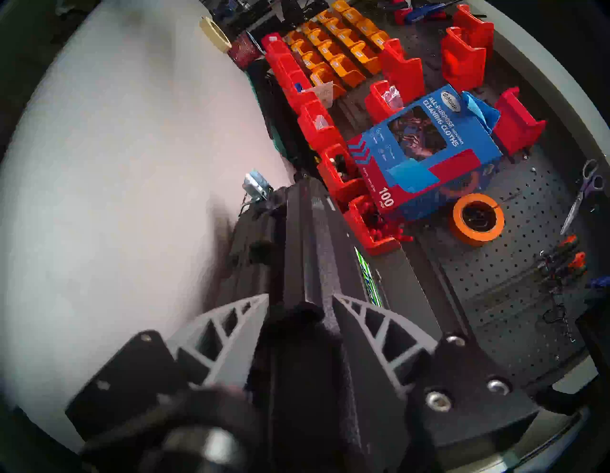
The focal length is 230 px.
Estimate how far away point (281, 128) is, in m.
0.684
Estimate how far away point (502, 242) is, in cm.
47.1
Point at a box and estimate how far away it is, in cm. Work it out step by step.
Position in the image: (430, 155)
Edge pixels: (370, 192), (482, 126)
Span in the image = sqrt((482 - 370)^2 + (192 - 126)^2) = 130 px
True span ≈ 23.5 cm
Depth = focal length * true span / span in the image = 230 * 23.5 / 130 = 41.6 cm
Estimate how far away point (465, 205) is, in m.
0.478
